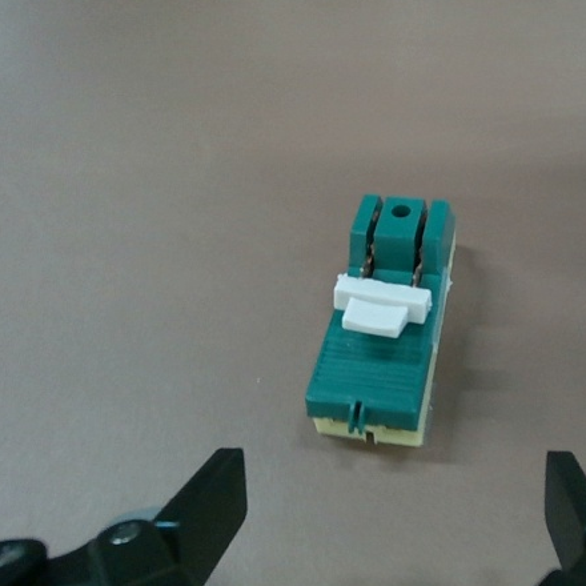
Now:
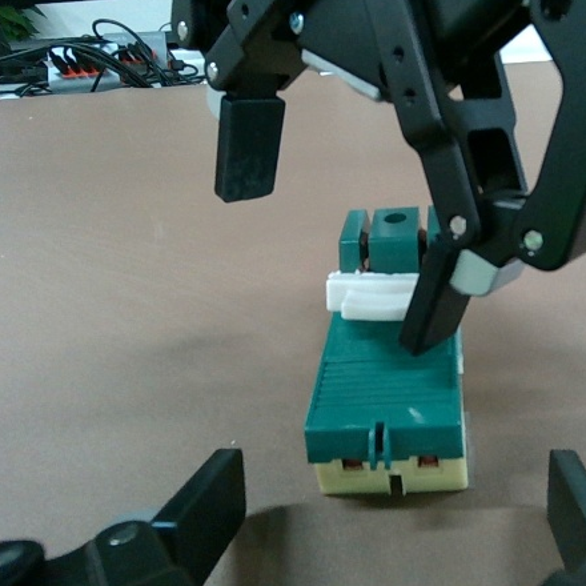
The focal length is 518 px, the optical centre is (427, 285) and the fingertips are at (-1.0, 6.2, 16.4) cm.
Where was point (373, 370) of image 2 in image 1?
[361, 355]
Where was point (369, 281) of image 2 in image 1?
[367, 291]
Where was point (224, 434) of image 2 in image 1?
[253, 372]
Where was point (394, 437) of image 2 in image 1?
[368, 413]
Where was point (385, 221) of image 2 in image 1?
[392, 214]
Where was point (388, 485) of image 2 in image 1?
[364, 436]
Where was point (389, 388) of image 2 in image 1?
[371, 373]
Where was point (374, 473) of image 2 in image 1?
[354, 428]
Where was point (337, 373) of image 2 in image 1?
[335, 353]
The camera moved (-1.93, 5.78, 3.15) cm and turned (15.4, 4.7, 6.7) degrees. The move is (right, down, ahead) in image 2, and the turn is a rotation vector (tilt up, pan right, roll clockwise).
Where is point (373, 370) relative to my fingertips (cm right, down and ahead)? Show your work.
Same point in image 1: (361, 355)
Lens distortion: small
With the camera's turn undone = (361, 355) rotated by (-15.4, -4.7, -6.7) degrees = (328, 519)
Shift in y = 519 − 370 = 149 px
Pixels from centre = 519 − 285 = 234 px
Depth = (focal length × move down − pixels from centre × move ahead) ÷ shift = (518 × 5.78 − 234 × 3.15) ÷ 149 = (2994.04 − 737.1) ÷ 149 = 2256.94 ÷ 149 = 15.1 cm
Right of the camera = (x − centre x) × depth ÷ focal length = (373 − 427) × 15.1 ÷ 518 = -1.6 cm
Down from the camera = (y − centre y) × depth ÷ focal length = (370 − 285) × 15.1 ÷ 518 = 2.5 cm
Offset = (right, down, depth) − fingertips = (-1.6, 2.5, 15.1) − (-1.0, 6.2, 16.4) = (-0.6, -3.7, -1.3) cm
Is that point where the fingertips would close? no
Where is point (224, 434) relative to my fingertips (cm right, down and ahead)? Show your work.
Same point in image 1: (253, 372)
Lens distortion: small
With the camera's turn undone = (253, 372) rotated by (-15.4, -4.7, -6.7) degrees = (207, 557)
Shift in y = 557 − 434 = 123 px
Pixels from centre = 557 − 285 = 272 px
Depth = (focal length × move down − pixels from centre × move ahead) ÷ shift = (518 × 5.78 − 272 × 3.15) ÷ 123 = (2994.04 − 856.8) ÷ 123 = 2137.24 ÷ 123 = 17.4 cm
Right of the camera = (x − centre x) × depth ÷ focal length = (224 − 427) × 17.4 ÷ 518 = -6.8 cm
Down from the camera = (y − centre y) × depth ÷ focal length = (434 − 285) × 17.4 ÷ 518 = 5.0 cm
Offset = (right, down, depth) − fingertips = (-6.8, 5.0, 17.4) − (-1.0, 6.2, 16.4) = (-5.8, -1.2, 1.0) cm
Is that point where the fingertips would close? no
